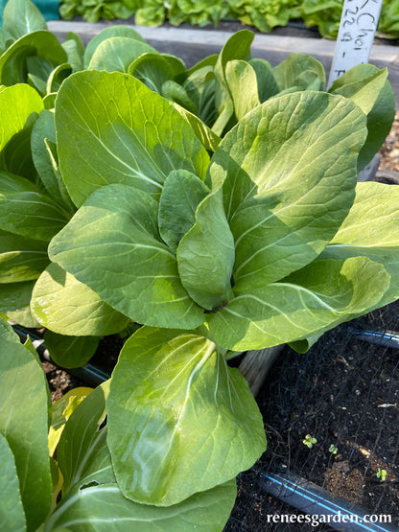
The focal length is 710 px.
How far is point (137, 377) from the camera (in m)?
0.456
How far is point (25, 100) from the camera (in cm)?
52.2
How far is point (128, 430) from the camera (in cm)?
43.3
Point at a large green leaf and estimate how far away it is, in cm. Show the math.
Pixel: (288, 181)
Edge pixels: (240, 292), (322, 93)
Size in pixels = sqrt((322 - 240)**2 + (292 - 93)**2) = 215 px
True size ~ 14.0 cm
Distance from the camera = focal length * true size / size in pixels = 710 * 14.0 / 215 = 46.2 cm
